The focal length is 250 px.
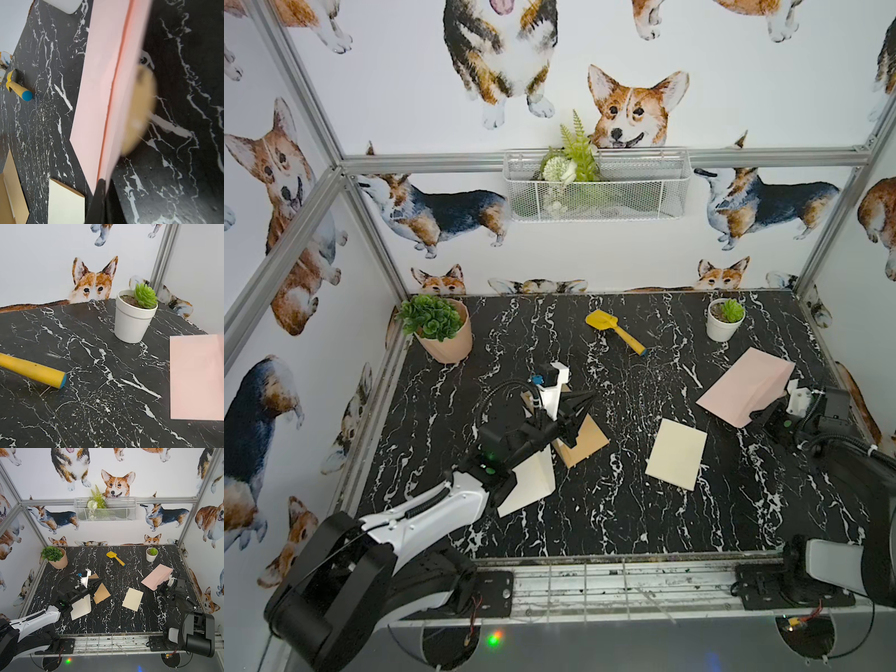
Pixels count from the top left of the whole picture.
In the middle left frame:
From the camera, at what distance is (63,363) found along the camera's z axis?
1.549 ft

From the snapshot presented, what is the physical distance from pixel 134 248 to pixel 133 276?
8.3 cm

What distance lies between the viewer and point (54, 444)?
0.337 meters

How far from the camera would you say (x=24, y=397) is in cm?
39.3

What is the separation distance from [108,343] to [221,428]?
0.275m

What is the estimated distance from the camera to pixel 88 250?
2.157 ft

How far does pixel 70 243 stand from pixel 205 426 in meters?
0.471

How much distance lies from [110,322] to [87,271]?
0.148 m

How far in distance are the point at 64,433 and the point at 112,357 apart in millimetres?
191

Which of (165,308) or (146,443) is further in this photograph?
(165,308)

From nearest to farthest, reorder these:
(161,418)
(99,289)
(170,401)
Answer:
(161,418) → (170,401) → (99,289)

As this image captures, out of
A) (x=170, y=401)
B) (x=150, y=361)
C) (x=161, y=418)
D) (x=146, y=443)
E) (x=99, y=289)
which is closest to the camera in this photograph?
(x=146, y=443)

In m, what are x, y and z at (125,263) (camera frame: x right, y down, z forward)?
(0.045, -0.197, 0.752)

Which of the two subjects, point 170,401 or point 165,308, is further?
point 165,308

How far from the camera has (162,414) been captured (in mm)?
412

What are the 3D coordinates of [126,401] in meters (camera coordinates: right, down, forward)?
(0.027, 0.102, 0.419)

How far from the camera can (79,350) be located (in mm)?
511

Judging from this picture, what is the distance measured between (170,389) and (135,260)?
1.437 ft

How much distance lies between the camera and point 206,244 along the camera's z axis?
2.334 ft

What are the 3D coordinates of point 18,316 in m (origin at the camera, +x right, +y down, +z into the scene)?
(-0.180, -0.036, 0.565)

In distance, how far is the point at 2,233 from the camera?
526mm

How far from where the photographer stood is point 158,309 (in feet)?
2.493
